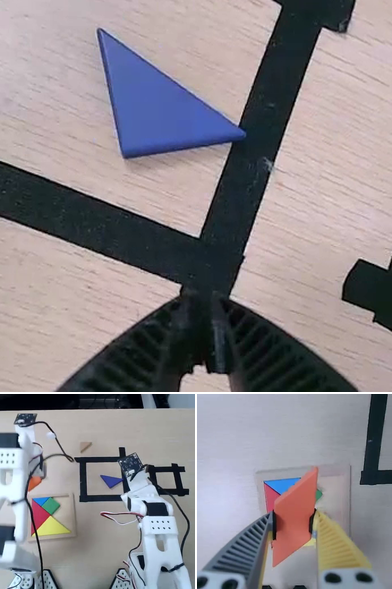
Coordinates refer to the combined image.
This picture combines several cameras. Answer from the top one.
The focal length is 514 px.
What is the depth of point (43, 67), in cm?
19.0
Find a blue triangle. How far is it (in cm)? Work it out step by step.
Location: (160, 106)
Edges: (121, 153), (173, 80)
Span in the image = √((173 − 121)² + (153 − 80)²) = 90 px
Physical span ≈ 3.4 cm
Depth = focal length × physical span / span in the image = 514 × 3.4 / 90 = 19.4 cm
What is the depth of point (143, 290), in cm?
19.2
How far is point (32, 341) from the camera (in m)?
0.182
